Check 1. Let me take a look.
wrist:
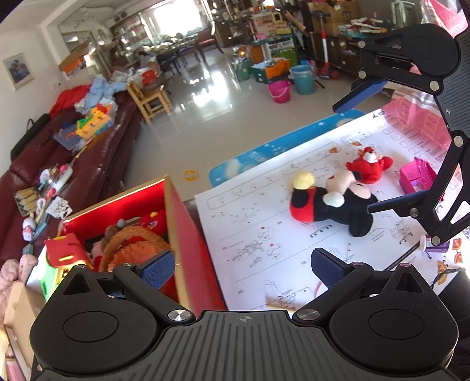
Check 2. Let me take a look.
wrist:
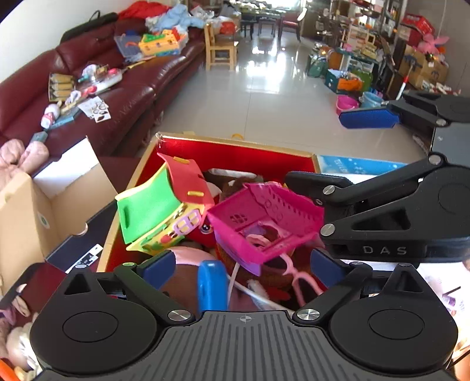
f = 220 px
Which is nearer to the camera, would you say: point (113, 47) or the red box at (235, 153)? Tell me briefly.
Pretty sure it's the red box at (235, 153).
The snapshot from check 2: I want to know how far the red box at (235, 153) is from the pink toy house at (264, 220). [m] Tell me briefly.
They're about 0.127 m apart.
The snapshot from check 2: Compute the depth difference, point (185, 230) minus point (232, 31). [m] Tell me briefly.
Looks like -1.950 m.
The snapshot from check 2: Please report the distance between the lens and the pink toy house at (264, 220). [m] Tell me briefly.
About 0.277 m from the camera.
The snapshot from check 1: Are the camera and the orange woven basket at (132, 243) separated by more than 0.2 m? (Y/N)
Y
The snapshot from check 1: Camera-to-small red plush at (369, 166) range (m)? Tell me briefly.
0.445 m.
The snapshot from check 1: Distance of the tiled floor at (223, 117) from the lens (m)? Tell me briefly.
Roughly 1.988 m.
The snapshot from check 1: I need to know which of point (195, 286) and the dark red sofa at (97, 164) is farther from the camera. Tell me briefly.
The dark red sofa at (97, 164) is deeper.
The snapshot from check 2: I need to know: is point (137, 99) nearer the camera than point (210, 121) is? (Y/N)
Y
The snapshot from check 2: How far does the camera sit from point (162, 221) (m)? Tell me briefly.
Point (162, 221) sits about 0.208 m away.
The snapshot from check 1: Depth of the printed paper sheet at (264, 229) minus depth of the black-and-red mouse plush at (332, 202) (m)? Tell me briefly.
It's 0.109 m deeper.
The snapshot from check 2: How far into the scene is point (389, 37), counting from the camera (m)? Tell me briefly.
Estimated at 1.820 m.
